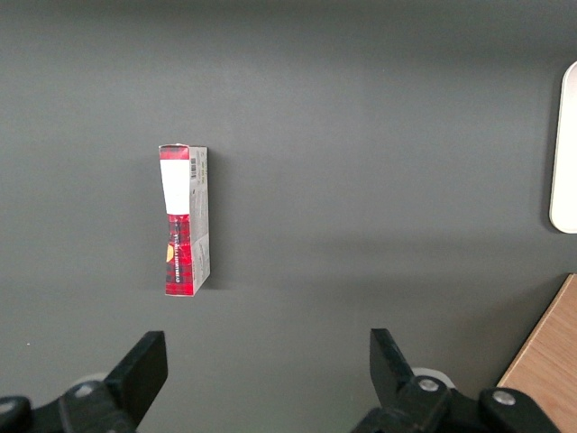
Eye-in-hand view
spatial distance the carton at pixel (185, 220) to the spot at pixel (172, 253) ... 70 mm.
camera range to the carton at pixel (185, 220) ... 444 mm.
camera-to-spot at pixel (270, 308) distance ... 576 mm.
